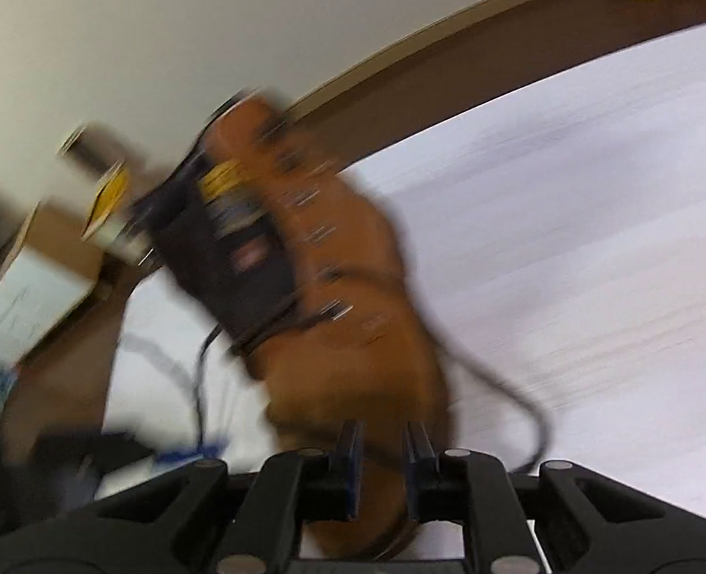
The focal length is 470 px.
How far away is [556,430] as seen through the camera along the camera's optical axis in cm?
24.8

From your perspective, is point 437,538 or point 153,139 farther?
point 153,139

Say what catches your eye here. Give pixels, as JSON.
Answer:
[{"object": "lace strand", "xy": [520, 394]}]

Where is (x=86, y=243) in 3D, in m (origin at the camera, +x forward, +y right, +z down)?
(2.246, -1.474, -0.265)

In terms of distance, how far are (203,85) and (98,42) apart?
51.6cm

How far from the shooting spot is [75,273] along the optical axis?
6.968ft

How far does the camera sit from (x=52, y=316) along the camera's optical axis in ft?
7.606

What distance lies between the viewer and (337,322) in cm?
20.1

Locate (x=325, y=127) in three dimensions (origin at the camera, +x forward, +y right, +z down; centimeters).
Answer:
(186.2, -12.2, -67.1)

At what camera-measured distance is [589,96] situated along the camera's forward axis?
1.143 ft

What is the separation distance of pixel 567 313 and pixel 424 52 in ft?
5.808

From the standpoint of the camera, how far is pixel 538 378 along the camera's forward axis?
0.271 meters

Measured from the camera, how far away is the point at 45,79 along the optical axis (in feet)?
5.059

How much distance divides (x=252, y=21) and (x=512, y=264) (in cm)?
170.2

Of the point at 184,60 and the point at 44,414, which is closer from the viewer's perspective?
the point at 184,60

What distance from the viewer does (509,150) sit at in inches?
14.62

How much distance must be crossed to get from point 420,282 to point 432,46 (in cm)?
172.3

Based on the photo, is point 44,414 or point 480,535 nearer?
point 480,535
